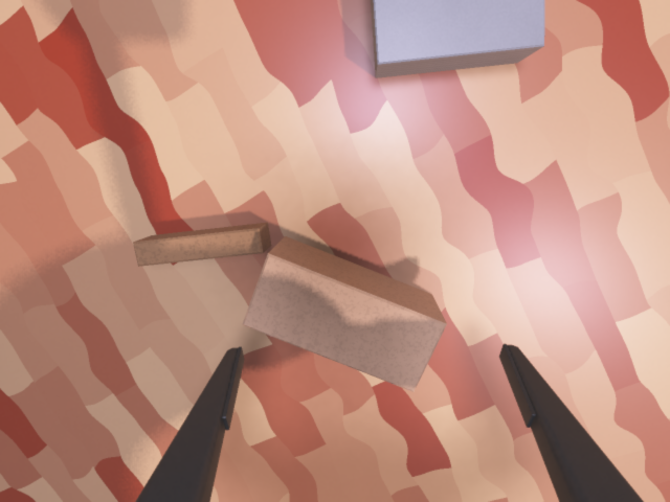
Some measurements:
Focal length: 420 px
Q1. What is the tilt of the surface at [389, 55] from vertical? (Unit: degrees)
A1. ~88°

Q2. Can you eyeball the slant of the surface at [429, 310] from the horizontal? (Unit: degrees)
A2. ~90°

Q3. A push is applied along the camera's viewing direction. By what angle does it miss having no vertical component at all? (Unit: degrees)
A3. ~77°

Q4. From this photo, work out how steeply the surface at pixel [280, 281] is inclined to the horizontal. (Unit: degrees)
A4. ~0°

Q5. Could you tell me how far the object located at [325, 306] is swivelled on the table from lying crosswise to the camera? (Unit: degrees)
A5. ~21°

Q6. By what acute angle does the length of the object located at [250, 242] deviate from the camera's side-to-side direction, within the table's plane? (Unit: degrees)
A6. ~7°

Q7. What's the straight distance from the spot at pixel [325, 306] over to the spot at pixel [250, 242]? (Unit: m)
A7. ~0.04 m

